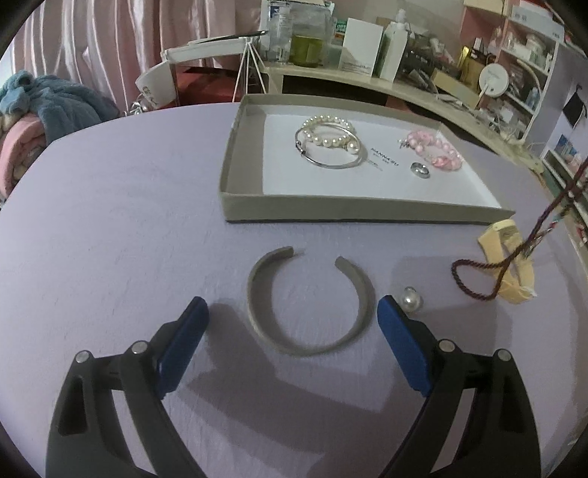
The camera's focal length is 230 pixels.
Query: Distance of the spot at x=380, y=119 from the lens?
Result: 27.7 centimeters
Query: closest to cam between the spot at x=199, y=313 and the spot at x=455, y=284?
Result: the spot at x=199, y=313
Query: How far back from the lens is the spot at x=327, y=333?
Result: 11.6 centimeters
Query: Estimate how far from the lens the spot at x=422, y=80 is.
Result: 60.4 centimeters
Query: What's the range from the camera to the spot at x=238, y=418?
Result: 8.5 centimeters
Query: Tell me how far into the scene the spot at x=266, y=401 sits, measured from the camera.
Result: 9.2 centimeters
